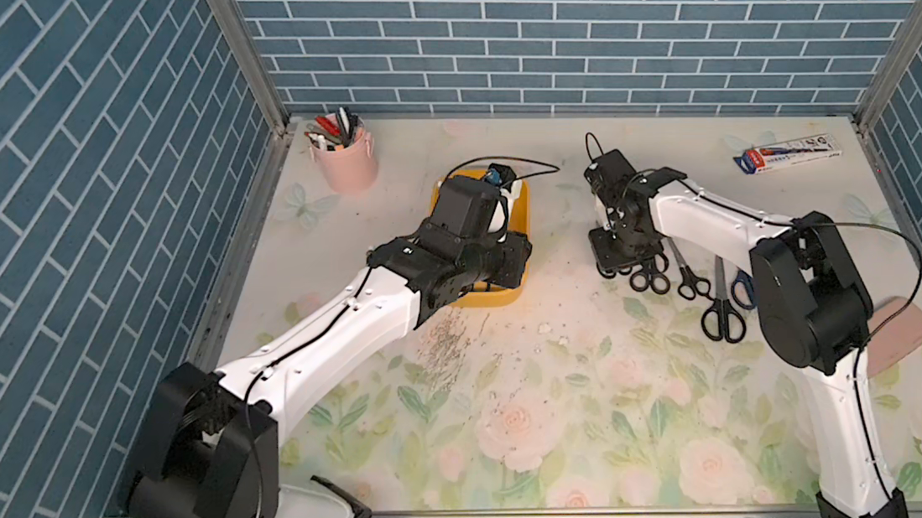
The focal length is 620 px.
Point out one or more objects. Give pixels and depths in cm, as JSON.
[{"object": "blue white toothpaste box", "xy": [796, 151], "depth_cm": 116.2}, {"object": "pink metal pen holder", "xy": [352, 170], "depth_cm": 109.2}]
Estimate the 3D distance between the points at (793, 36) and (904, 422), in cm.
65.1
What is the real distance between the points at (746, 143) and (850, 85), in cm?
24.5
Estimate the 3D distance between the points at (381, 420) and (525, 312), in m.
0.257
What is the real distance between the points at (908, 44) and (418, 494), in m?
1.095
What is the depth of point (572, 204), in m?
1.102
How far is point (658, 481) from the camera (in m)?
0.812
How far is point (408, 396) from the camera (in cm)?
88.3
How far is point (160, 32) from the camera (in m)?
0.899
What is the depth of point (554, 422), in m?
0.860
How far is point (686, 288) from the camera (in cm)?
99.5
